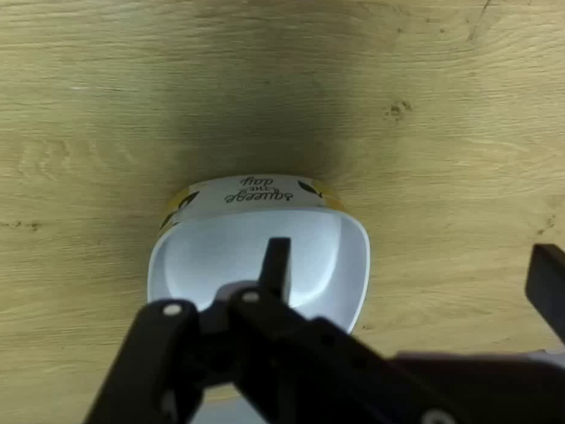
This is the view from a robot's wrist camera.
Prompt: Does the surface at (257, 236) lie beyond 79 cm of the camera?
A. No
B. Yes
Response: A. No

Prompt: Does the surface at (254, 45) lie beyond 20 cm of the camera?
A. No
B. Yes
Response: B. Yes

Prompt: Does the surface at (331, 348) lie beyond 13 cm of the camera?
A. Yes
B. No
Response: B. No

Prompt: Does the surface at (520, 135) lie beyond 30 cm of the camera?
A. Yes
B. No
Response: A. Yes

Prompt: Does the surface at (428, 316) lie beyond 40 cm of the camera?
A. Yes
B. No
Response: A. Yes

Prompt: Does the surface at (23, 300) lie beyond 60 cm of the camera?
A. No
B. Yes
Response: A. No

